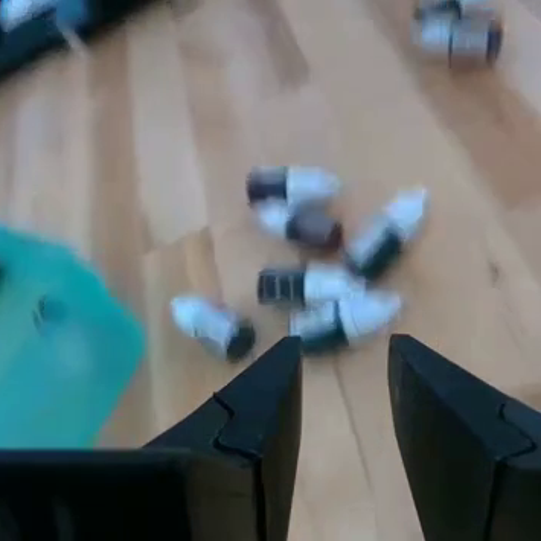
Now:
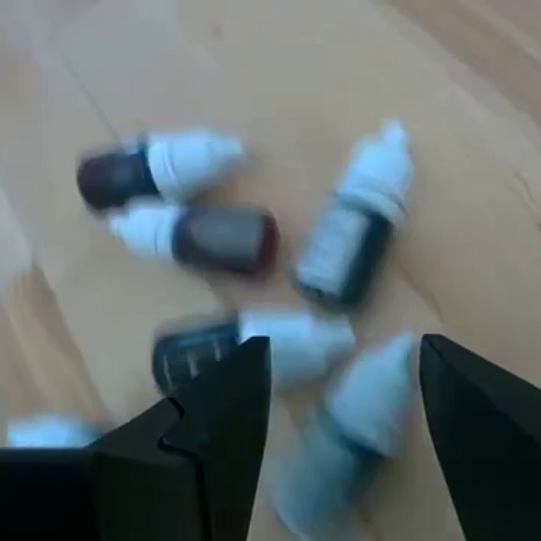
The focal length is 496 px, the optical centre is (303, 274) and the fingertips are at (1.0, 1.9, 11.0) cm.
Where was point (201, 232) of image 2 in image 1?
[302, 222]
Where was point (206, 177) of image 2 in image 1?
[314, 196]
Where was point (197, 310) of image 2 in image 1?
[287, 262]
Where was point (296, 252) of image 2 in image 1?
[348, 243]
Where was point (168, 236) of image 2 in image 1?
[285, 223]
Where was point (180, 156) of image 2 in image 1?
[304, 181]
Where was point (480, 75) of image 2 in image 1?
[479, 173]
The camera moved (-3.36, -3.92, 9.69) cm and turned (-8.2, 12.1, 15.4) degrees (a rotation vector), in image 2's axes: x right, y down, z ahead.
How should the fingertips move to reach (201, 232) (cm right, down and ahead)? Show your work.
Match in image 1: (302, 222)
Lens distortion: small
Without the rotation = (302, 222) rotated by (8.2, -12.1, -15.4) degrees = (171, 164)
Disparity in y = 164 - 232 = -68 px
Pixels from centre = 164 - 274 = -110 px
Depth = (focal length * move down - pixels from centre * move ahead) / disparity = (496 * (-3.92) - (-110) * 9.69) / (-68) = (-1944.32 - (-1065.9)) / (-68) = -878.42 / (-68) = 12.9 cm
Right of the camera = (x - centre x) * depth / focal length = (201 - 303) * 12.9 / 496 = -2.7 cm
Down from the camera = (y - centre y) * depth / focal length = (232 - 274) * 12.9 / 496 = -1.1 cm
From the fingertips = (right, down, depth) - fingertips = (-2.7, -1.1, 12.9) - (1.0, 1.9, 11.0) = (-3.7, -3.0, 1.9) cm
Between the fingers? no
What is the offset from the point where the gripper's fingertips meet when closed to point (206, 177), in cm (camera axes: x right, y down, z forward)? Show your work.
Match in image 1: (314, 196)
Lens distortion: small
Without the rotation = (314, 196) rotated by (8.2, -12.1, -15.4) degrees = (175, 133)
Disparity in y = 133 - 177 = -44 px
Pixels from centre = 133 - 274 = -141 px
Depth = (focal length * move down - pixels from centre * move ahead) / disparity = (496 * (-3.92) - (-141) * 9.69) / (-44) = (-1944.32 - (-1366.29)) / (-44) = -578.03 / (-44) = 13.1 cm
Right of the camera = (x - centre x) * depth / focal length = (206 - 303) * 13.1 / 496 = -2.6 cm
Down from the camera = (y - centre y) * depth / focal length = (177 - 274) * 13.1 / 496 = -2.6 cm
From the fingertips = (right, down, depth) - fingertips = (-2.6, -2.6, 13.1) - (1.0, 1.9, 11.0) = (-3.6, -4.5, 2.1) cm
Between the fingers? no
